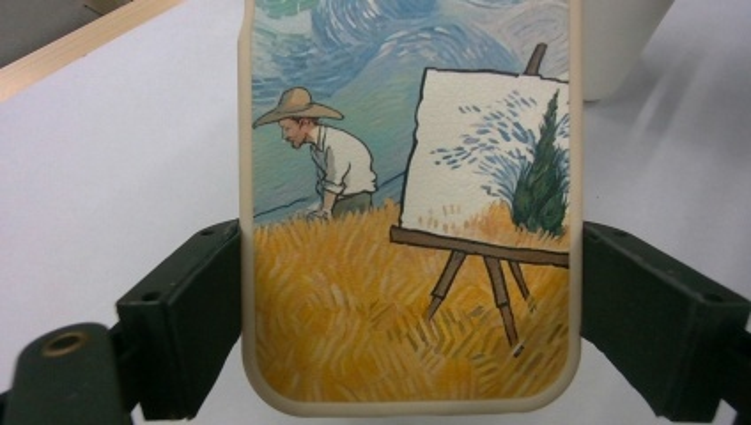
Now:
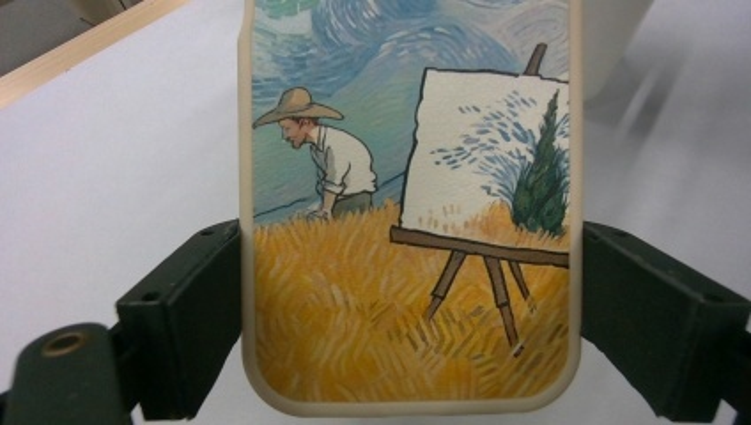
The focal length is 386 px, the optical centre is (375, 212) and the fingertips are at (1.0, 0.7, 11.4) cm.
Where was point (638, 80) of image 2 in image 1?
[653, 80]
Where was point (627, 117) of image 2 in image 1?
[643, 116]
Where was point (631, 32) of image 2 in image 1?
[649, 33]
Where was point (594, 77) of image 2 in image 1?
[610, 77]
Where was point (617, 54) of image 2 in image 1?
[634, 54]
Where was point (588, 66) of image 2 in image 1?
[593, 66]
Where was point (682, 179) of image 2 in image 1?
[698, 179]
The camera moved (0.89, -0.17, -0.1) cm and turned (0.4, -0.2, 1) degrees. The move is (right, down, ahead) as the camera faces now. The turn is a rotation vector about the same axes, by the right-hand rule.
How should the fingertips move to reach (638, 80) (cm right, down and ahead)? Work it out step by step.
Same point in image 1: (653, 80)
Lens distortion: small
Without the rotation = (653, 80) rotated by (-0.4, 0.2, -1) degrees = (652, 78)
Disparity in x = 652 - 638 = 14 px
Pixels from centre = 652 - 375 = 277 px
Depth = (focal length * move right - pixels from centre * move ahead) / disparity = (386 * 0.89 - 277 * (-0.1)) / 14 = (343.54 - (-27.7)) / 14 = 371.24 / 14 = 26.5 cm
Right of the camera: about 18.2 cm
Down from the camera: about -9.2 cm
From the fingertips = (right, down, depth) - fingertips = (18.2, -9.2, 26.5) - (1.0, 0.7, 11.4) = (17.2, -9.9, 15.1) cm
If I closed now, would that point be between the fingertips? no
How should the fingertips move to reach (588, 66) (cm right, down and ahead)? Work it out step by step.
Same point in image 1: (593, 66)
Lens distortion: small
Without the rotation = (593, 66) rotated by (-0.4, 0.2, -1) degrees = (592, 65)
Disparity in x = 592 - 588 = 4 px, too small to triangulate
Depth: about 22.6 cm
Right of the camera: about 12.6 cm
Down from the camera: about -8.7 cm
From the fingertips = (right, down, depth) - fingertips = (12.6, -8.7, 22.6) - (1.0, 0.7, 11.4) = (11.6, -9.4, 11.2) cm
If I closed now, would that point be between the fingertips? no
